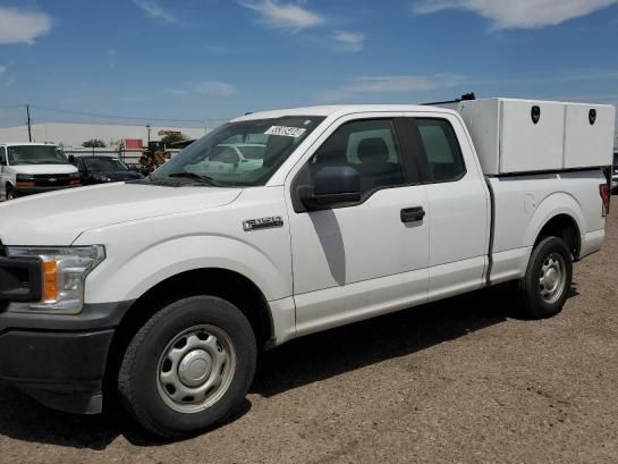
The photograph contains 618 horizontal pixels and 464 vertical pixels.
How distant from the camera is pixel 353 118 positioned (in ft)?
14.4

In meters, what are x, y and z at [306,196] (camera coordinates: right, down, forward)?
(-0.01, -0.22, 3.82)

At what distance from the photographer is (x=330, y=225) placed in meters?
3.98

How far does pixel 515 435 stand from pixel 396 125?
232cm

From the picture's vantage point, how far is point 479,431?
3626 millimetres

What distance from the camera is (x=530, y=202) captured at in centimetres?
548

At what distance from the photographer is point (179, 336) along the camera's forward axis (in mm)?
3404

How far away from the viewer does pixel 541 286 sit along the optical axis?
585 centimetres

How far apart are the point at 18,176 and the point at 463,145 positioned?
1403 cm

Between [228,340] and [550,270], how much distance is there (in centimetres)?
358

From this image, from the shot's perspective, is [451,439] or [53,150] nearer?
[451,439]

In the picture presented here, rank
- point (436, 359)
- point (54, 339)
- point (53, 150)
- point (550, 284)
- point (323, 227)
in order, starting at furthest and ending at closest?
point (53, 150) > point (550, 284) > point (436, 359) > point (323, 227) > point (54, 339)

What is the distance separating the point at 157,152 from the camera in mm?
23711

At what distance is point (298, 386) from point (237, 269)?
3.98 feet

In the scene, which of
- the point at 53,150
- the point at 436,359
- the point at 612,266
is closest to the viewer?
the point at 436,359

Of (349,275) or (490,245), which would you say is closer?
(349,275)

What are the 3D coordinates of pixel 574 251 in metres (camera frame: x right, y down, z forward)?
(2.66, 0.19, 6.24)

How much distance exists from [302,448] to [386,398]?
2.85ft

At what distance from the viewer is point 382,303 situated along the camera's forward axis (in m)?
4.37

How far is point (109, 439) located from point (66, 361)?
730mm

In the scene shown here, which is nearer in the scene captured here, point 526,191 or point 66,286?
point 66,286

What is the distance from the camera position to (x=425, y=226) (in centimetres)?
456

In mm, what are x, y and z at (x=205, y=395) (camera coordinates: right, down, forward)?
(-602, 951, 3573)
